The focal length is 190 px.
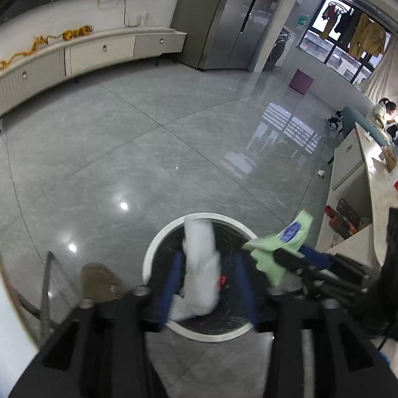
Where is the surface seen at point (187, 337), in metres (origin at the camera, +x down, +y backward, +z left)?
(0.220, -0.241, 0.020)

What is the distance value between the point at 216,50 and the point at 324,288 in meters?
2.086

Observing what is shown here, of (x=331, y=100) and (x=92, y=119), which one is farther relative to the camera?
(x=331, y=100)

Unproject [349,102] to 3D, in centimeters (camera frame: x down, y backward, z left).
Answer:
(-189.5, -236.7, -281.9)

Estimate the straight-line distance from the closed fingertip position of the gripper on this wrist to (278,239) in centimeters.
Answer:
9.7

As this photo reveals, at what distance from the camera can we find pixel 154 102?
1067 millimetres

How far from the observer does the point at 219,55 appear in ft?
5.104

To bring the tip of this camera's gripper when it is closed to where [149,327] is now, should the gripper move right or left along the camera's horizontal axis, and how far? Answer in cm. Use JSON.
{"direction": "left", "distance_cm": 2.8}

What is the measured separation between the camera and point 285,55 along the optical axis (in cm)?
253.5

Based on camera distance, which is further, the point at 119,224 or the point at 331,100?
the point at 331,100

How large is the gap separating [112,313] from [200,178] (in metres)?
0.745

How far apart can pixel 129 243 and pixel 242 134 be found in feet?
2.907

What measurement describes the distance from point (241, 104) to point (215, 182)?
3.021 feet

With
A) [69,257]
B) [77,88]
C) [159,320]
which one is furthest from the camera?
[77,88]

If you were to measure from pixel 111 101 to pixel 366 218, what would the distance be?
5.279 feet

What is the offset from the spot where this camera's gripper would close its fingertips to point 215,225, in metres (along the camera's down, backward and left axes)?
(0.018, -0.270, -0.030)

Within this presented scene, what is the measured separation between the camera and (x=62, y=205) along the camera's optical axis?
572 millimetres

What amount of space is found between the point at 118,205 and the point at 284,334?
2.194 feet

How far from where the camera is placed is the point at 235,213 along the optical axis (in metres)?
0.738

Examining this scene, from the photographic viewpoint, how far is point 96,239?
0.546 meters

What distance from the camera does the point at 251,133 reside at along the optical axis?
3.649ft

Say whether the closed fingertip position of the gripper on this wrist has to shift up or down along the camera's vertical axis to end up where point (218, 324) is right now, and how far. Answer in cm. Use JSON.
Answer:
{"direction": "down", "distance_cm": 20.5}

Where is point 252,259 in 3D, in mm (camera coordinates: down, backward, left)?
(36, -104, -32)

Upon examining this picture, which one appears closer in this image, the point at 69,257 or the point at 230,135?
the point at 69,257

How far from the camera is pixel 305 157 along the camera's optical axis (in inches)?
45.62

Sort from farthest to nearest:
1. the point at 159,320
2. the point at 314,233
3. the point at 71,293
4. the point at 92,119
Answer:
the point at 92,119
the point at 314,233
the point at 71,293
the point at 159,320

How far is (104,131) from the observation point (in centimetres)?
82.9
